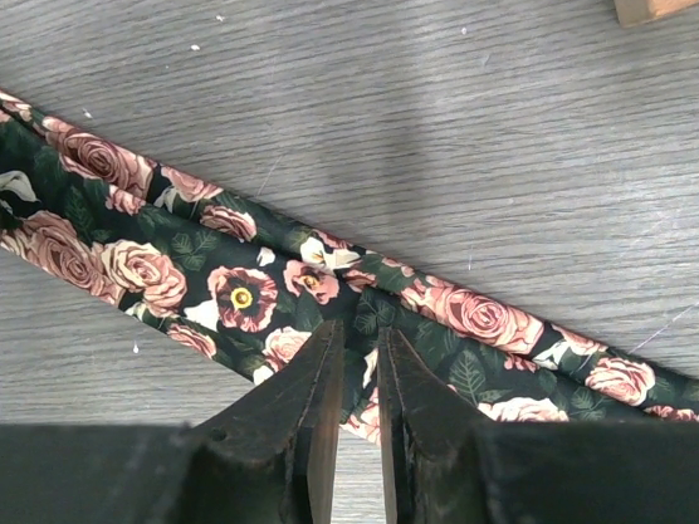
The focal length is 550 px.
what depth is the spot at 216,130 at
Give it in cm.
Around 17.2 centimetres.

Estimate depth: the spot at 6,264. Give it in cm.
Around 21.0 centimetres.

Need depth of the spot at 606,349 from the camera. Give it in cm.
Around 16.4 centimetres.

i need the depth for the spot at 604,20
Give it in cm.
Around 13.7 centimetres.

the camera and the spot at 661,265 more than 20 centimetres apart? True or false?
False.

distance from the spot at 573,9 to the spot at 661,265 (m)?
Around 0.075 metres.

